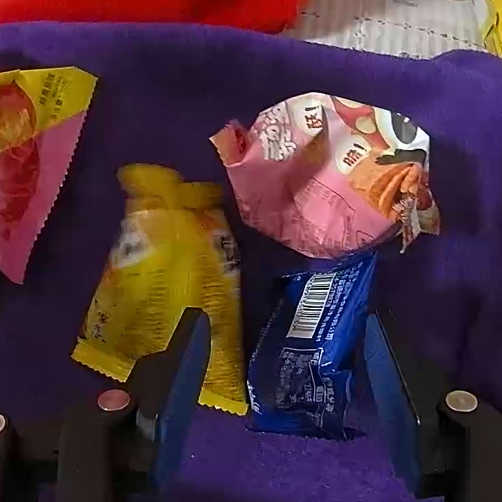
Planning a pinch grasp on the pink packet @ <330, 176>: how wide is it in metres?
0.06 m
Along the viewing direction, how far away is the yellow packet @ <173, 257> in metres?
0.12 m
